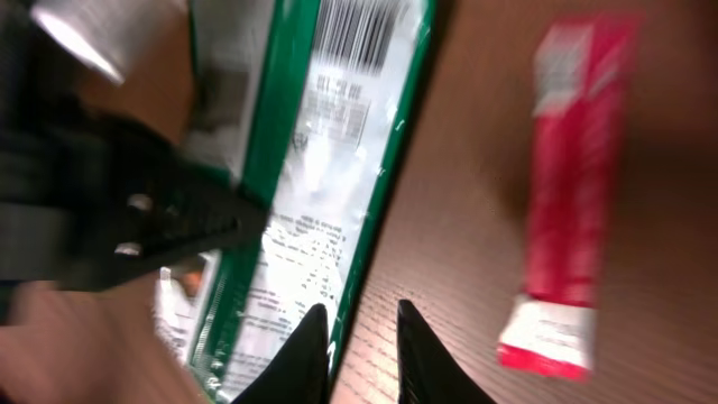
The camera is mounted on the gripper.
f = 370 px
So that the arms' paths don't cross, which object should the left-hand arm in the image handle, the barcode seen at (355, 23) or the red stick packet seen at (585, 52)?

The barcode

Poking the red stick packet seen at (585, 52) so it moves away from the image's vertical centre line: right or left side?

Left

